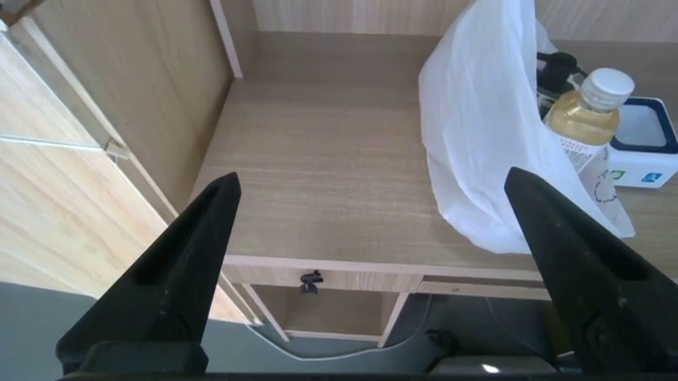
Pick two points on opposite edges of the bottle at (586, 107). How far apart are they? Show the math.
Actual span ≈ 5.9 cm
Opposite edges: (571, 91), (613, 135)
Span in the image = √((613 − 571)² + (135 − 91)²) = 61 px
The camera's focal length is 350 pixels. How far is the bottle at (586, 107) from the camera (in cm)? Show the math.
Depth = focal length × actual span ÷ span in the image = 350 × 5.9 ÷ 61 = 33.9 cm
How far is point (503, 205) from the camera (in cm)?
36.1
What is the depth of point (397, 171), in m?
0.471
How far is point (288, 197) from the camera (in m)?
0.448
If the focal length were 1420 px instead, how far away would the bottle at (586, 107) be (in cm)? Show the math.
Depth = focal length × actual span ÷ span in the image = 1420 × 5.9 ÷ 61 = 137.3 cm
